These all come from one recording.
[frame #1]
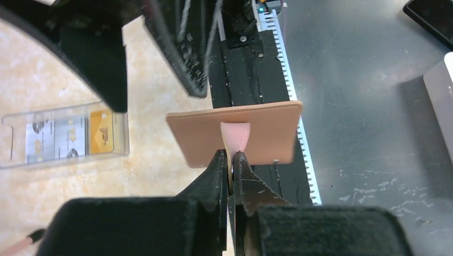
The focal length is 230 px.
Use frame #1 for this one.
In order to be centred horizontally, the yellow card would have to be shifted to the right.
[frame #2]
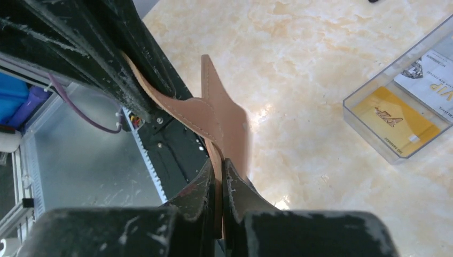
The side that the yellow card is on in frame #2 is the right.
